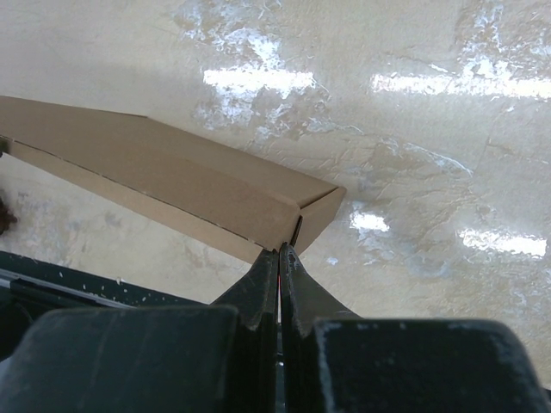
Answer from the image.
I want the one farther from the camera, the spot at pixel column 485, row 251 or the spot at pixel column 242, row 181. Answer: That's the spot at pixel column 485, row 251.
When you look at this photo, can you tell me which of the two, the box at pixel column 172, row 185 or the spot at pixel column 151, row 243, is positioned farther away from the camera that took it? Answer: The spot at pixel column 151, row 243 is the farther one.
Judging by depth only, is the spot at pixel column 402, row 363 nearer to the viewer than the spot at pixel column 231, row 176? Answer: yes
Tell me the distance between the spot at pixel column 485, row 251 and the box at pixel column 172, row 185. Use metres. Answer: Close to 0.224 metres.
